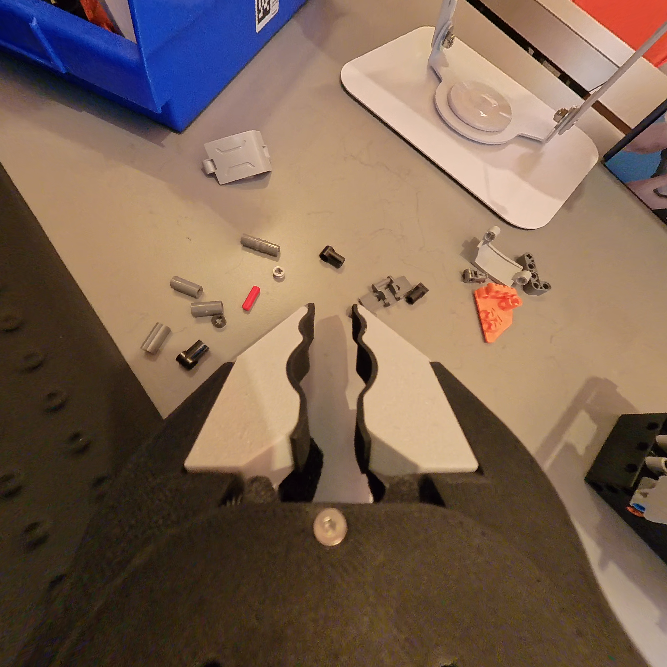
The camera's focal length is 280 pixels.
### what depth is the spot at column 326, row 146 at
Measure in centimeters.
The depth is 22.2 centimeters.

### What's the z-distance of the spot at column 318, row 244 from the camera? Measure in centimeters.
19.2 centimeters or so.

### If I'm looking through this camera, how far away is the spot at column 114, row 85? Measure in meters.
Somewhere near 0.165 meters.

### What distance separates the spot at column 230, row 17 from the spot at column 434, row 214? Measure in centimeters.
About 19.4 centimeters.

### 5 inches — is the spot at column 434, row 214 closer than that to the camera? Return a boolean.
False

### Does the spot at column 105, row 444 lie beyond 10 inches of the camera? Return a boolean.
False

